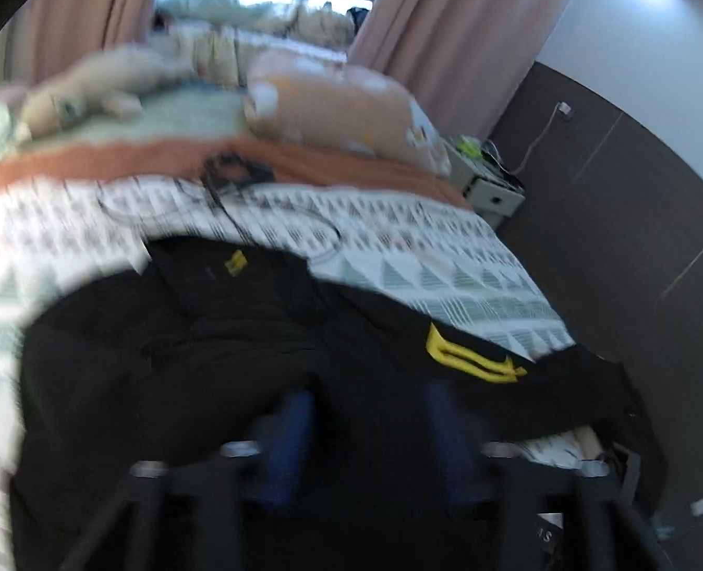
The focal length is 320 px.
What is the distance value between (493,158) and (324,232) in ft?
4.243

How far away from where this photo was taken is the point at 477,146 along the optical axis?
1415 mm

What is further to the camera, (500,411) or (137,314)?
(500,411)

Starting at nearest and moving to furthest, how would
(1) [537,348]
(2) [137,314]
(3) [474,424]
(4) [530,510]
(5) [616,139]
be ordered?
(4) [530,510] → (3) [474,424] → (2) [137,314] → (1) [537,348] → (5) [616,139]

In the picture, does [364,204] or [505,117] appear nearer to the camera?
[364,204]

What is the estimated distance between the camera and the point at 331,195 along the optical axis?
630 millimetres

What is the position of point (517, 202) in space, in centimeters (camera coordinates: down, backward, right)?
(-44.3, -147.4, 85.2)

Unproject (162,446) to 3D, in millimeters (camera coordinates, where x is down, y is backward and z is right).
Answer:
(141, -226, -173)

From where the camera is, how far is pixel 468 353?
1.563 ft

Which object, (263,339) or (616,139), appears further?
(616,139)

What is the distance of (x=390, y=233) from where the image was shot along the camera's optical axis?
2.027 feet

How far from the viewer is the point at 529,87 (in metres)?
1.372

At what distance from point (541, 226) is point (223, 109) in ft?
5.014

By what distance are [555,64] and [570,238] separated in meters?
1.019

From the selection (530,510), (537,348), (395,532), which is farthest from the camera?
(537,348)

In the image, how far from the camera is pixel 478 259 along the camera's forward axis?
27.12 inches

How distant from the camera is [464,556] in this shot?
24.0 centimetres

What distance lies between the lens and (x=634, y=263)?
1.001 metres

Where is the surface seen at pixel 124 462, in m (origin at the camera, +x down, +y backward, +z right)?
(0.156, -0.206, -0.212)

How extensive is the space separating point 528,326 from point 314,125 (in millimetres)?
682

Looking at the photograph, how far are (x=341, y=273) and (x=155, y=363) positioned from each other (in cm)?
30.8

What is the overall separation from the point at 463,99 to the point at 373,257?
4.405 feet

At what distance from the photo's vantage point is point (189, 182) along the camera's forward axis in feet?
1.710
